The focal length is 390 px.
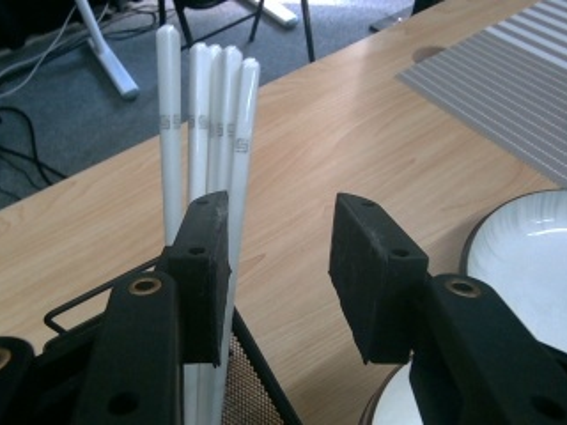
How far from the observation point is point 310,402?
26.1 centimetres

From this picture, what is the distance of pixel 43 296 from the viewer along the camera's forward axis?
0.308m

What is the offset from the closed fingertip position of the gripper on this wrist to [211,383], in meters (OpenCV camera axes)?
(-0.029, 0.065, 0.047)

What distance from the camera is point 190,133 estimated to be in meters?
0.154

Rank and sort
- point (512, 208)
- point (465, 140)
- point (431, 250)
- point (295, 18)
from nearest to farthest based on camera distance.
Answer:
1. point (512, 208)
2. point (431, 250)
3. point (465, 140)
4. point (295, 18)

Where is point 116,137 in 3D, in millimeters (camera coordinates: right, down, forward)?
(-586, -264, 1294)

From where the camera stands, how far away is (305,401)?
26.2 cm

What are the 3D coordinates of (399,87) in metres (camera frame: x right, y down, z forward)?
(0.130, -0.142, 0.450)

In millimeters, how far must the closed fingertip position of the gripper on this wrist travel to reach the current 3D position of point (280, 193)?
254

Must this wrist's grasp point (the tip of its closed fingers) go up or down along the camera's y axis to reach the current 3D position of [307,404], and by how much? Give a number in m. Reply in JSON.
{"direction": "down", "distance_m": 0.122}

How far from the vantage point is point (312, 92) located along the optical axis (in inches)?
17.77

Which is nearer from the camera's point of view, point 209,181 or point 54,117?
point 209,181

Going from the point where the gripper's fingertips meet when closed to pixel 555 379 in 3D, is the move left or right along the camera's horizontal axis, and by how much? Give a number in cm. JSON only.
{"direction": "right", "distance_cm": 3.7}

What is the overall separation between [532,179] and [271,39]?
1412 mm

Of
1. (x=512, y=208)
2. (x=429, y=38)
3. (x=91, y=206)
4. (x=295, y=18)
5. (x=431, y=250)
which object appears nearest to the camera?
(x=512, y=208)

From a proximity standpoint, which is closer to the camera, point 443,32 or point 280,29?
point 443,32

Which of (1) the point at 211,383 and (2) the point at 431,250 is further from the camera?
(2) the point at 431,250

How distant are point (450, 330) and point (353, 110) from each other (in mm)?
392

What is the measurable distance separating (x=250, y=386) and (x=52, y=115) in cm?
150.1

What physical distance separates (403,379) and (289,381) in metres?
0.106

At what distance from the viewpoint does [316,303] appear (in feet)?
0.992

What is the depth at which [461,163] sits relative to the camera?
381 mm

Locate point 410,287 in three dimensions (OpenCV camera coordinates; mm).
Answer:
(25, 15, 80)

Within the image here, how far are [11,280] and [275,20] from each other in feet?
5.293

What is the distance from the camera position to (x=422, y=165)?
1.249 feet

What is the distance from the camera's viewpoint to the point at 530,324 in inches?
10.90

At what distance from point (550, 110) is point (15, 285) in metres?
0.542
